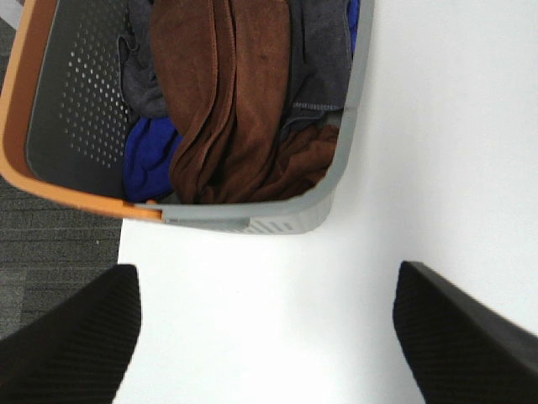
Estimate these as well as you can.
Q: Estimate the distance between the fingertips and the grey basket at (336, 160). Measure in centimeters. Round it.
A: 16
